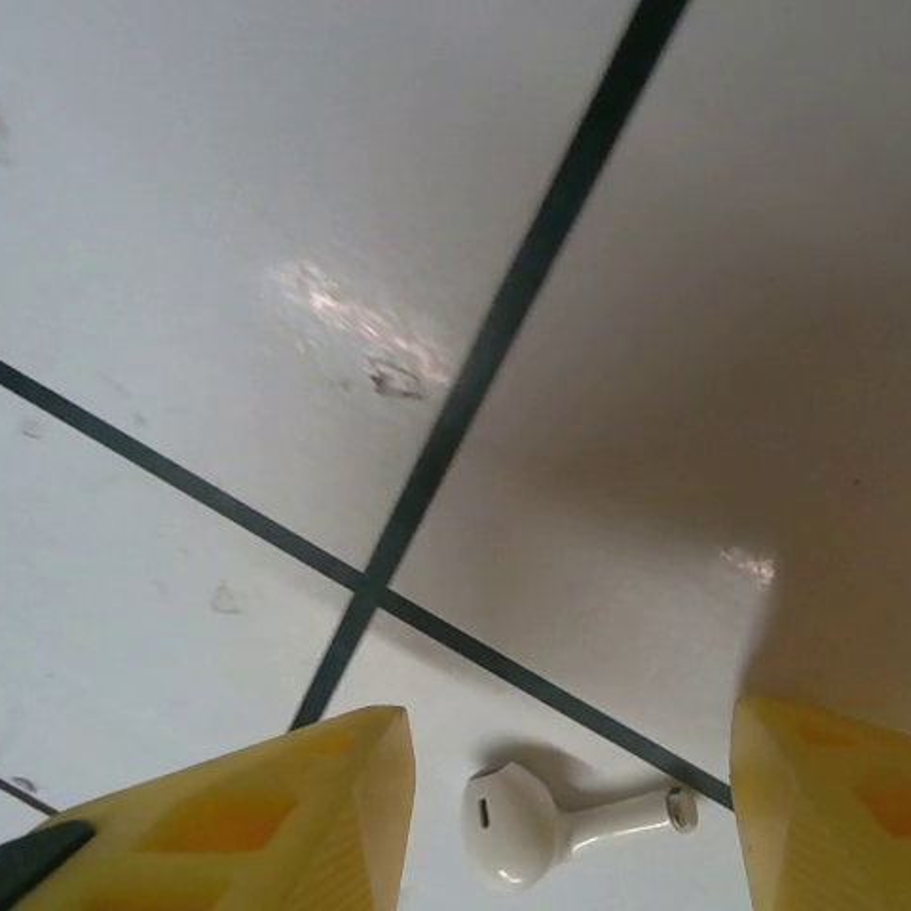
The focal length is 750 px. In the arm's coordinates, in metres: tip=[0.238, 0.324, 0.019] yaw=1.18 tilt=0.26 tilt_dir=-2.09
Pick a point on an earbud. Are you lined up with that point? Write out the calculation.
Earbud: pixel (517, 830)
Going straight down, the gripper lands at: (581, 699)
Error right in the picture ≈ -0.008 m
Error up in the picture ≈ -0.022 m
Picture right, in the arm's axes = (cos(yaw), sin(yaw)) = (cos(1.18), sin(1.18)) = (0.381, 0.925)
Picture up, in the arm's axes = (-sin(yaw), cos(yaw)) = (-0.925, 0.381)
Move = error right × picture right + error up × picture up = -0.008 × (0.381, 0.925) + (-0.022) × (-0.925, 0.381) = (0.017, -0.016) m
Target = tip + move = (0.238, 0.324) + (0.017, -0.016) = (0.255, 0.308) m
Distance to move = √(0.017² + (-0.016)²) = 0.023 m
Lined up (within 0.02 m)? 0.023 ≥ 0.02, so no
